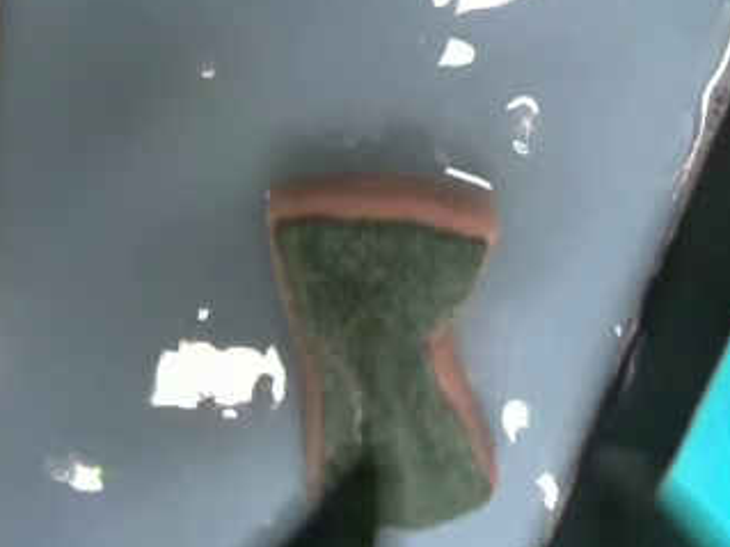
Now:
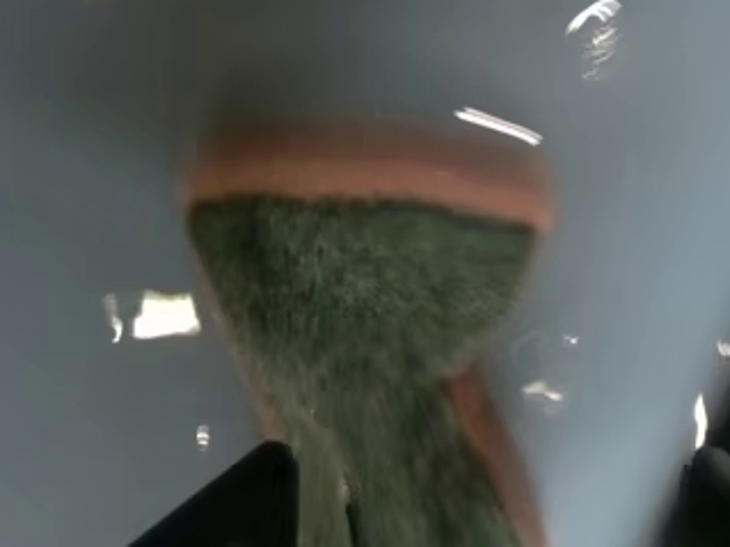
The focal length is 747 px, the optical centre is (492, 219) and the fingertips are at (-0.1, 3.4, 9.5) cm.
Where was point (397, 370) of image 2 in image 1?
[399, 328]
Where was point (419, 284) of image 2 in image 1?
[413, 274]
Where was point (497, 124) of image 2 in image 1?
[464, 176]
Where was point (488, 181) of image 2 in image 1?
[457, 211]
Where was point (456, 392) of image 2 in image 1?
[434, 350]
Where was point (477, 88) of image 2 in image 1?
[449, 151]
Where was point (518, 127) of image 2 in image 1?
[477, 178]
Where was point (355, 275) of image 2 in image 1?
[375, 267]
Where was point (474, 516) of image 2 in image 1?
[445, 436]
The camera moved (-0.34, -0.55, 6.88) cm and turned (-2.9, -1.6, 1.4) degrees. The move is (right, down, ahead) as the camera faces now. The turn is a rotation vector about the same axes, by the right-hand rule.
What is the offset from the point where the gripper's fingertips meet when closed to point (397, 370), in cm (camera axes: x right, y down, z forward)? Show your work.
In image 1: (399, 328)
Lens distortion: small
Corrected for the turn = (399, 328) rotated by (2.9, 1.6, -1.4) degrees = (423, 291)
Shift in y = 291 − 370 = -79 px
Pixels from centre = 291 − 219 = 72 px
Depth = (focal length × move down − pixels from centre × move ahead) ÷ shift = (747 × (-0.55) − 72 × 6.88) ÷ (-79) = (-410.85 − 495.36) ÷ (-79) = -906.21 ÷ (-79) = 11.5 cm
Right of the camera = (x − centre x) × depth ÷ focal length = (397 − 492) × 11.5 ÷ 747 = -1.5 cm
Down from the camera = (y − centre y) × depth ÷ focal length = (370 − 219) × 11.5 ÷ 747 = 2.3 cm
Offset = (right, down, depth) − fingertips = (-1.5, 2.3, 11.5) − (-0.1, 3.4, 9.5) = (-1.4, -1.1, 2.0) cm
Between the fingers? no
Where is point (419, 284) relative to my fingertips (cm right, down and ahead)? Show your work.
In image 1: (413, 274)
Lens distortion: small
Corrected for the turn = (413, 274) rotated by (2.9, 1.6, -1.4) degrees = (435, 238)
Shift in y = 238 − 284 = -46 px
Pixels from centre = 238 − 219 = 19 px
Depth = (focal length × move down − pixels from centre × move ahead) ÷ shift = (747 × (-0.55) − 19 × 6.88) ÷ (-46) = (-410.85 − 130.72) ÷ (-46) = -541.57 ÷ (-46) = 11.8 cm
Right of the camera = (x − centre x) × depth ÷ focal length = (419 − 492) × 11.8 ÷ 747 = -1.2 cm
Down from the camera = (y − centre y) × depth ÷ focal length = (284 − 219) × 11.8 ÷ 747 = 1.0 cm
Offset = (right, down, depth) − fingertips = (-1.2, 1.0, 11.8) − (-0.1, 3.4, 9.5) = (-1.1, -2.4, 2.3) cm
Between the fingers? no
